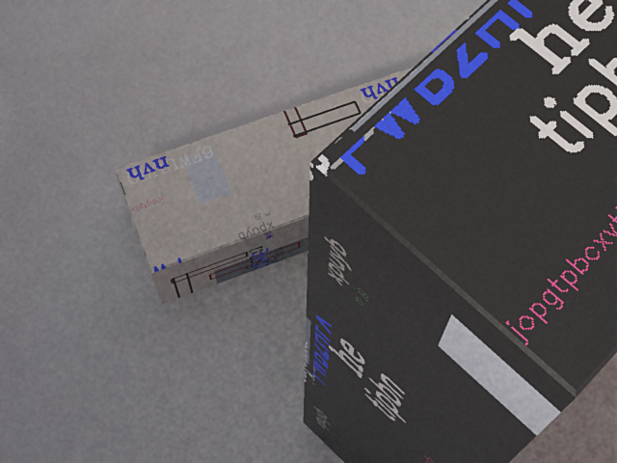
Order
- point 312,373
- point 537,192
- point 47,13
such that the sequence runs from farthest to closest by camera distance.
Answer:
1. point 47,13
2. point 312,373
3. point 537,192

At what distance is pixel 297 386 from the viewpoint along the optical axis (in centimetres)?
41.7

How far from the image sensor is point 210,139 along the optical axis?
0.416 m

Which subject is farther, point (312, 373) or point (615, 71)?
point (312, 373)

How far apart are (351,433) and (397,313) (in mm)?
139

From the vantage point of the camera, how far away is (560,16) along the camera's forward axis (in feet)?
0.693

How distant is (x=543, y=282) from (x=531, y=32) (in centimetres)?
5.2

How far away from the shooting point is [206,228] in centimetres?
40.2

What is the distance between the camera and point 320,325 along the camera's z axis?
282 mm

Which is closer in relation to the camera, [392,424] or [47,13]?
[392,424]

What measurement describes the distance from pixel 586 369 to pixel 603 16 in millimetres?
73

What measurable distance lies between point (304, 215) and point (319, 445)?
8.8 centimetres

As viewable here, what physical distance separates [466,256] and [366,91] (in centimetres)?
24.1

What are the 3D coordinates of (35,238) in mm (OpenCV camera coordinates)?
(-113, 3, 439)

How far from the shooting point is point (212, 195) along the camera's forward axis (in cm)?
40.7

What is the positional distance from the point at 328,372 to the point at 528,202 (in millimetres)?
133

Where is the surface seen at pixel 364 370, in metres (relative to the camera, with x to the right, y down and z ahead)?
(0.015, 0.037, 0.281)

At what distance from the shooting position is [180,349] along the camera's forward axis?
422mm

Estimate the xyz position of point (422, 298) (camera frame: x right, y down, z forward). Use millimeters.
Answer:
(22, 13, 206)

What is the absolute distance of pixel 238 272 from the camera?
16.91 inches

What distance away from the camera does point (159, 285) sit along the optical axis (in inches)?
16.13

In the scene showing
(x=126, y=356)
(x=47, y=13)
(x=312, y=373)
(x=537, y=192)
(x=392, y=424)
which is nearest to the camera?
(x=537, y=192)

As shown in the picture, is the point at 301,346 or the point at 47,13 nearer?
the point at 301,346
